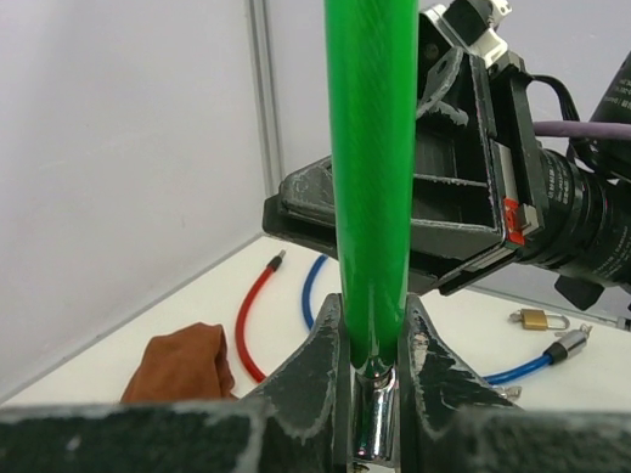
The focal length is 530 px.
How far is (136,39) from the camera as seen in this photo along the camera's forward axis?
739mm

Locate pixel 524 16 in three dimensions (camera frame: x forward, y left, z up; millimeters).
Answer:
(662, -276, 291)

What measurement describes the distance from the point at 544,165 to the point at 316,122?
0.728 meters

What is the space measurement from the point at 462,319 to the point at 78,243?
0.525 meters

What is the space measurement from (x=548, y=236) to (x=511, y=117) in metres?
0.058

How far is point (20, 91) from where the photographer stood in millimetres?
635

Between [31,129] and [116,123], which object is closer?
[31,129]

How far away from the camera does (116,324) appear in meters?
0.799

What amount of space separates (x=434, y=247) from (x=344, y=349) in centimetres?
9.8

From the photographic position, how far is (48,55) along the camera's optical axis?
65.1cm

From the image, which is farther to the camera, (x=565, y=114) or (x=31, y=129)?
(x=31, y=129)

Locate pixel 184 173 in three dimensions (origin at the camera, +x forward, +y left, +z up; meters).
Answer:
(0.855, 0.201, 0.099)

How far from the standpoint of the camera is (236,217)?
97.5 centimetres

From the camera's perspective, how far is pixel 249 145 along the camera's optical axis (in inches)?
38.01

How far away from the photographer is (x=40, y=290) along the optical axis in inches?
27.61

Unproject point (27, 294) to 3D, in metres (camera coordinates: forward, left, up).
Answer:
(0.690, 0.348, -0.071)

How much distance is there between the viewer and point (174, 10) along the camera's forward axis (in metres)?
0.777

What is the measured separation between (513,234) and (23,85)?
2.038 ft

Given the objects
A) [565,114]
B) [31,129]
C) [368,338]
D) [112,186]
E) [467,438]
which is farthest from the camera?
[112,186]

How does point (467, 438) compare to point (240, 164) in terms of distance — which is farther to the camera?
point (240, 164)

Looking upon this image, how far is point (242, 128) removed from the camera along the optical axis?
941 millimetres

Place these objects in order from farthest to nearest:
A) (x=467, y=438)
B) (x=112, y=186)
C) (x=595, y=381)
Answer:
(x=112, y=186), (x=595, y=381), (x=467, y=438)

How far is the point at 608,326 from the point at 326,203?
0.660 m
